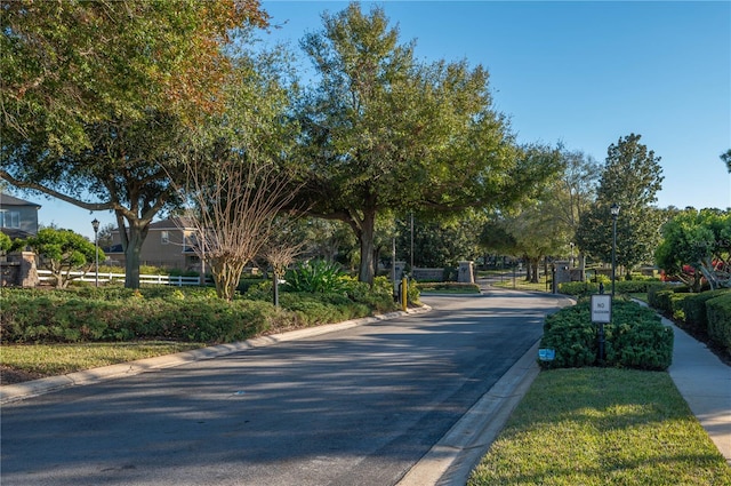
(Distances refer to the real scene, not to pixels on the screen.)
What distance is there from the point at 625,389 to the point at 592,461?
3.19 metres

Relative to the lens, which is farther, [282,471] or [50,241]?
[50,241]

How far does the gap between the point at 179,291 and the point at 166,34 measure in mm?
11600

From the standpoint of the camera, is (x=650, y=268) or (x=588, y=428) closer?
(x=588, y=428)

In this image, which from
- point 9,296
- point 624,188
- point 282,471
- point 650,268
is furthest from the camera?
point 650,268

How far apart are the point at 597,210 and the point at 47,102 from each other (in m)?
42.3

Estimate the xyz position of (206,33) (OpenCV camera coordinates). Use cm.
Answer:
(-279, -365, 1104)

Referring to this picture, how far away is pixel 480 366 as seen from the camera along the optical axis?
37.9ft

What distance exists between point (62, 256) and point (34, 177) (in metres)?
12.7

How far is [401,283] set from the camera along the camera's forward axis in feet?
86.6

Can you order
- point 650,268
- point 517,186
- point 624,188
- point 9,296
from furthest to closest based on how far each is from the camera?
point 650,268, point 624,188, point 517,186, point 9,296

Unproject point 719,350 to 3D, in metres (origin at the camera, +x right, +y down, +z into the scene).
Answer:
(6.95, 2.11, 12.41)

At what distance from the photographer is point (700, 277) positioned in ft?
76.7

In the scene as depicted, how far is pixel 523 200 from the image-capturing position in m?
25.2

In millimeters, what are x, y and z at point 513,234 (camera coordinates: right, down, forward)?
(13412, -725, 57250)

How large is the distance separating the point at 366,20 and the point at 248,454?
19.7 m

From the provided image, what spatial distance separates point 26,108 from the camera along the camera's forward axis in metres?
12.2

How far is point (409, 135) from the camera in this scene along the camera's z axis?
2106cm

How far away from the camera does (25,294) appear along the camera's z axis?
48.9 feet

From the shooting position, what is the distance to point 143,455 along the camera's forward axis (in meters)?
5.98

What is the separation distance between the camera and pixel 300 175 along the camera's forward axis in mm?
21969

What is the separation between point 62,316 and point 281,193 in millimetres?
11647

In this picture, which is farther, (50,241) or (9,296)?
(50,241)
